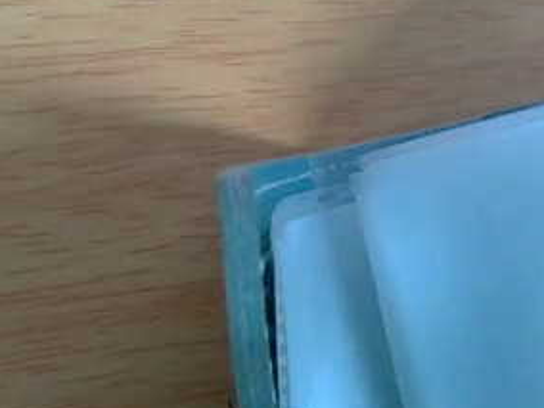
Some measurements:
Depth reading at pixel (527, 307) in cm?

11.3

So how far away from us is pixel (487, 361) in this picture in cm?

11.3

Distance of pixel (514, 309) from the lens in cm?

11.3

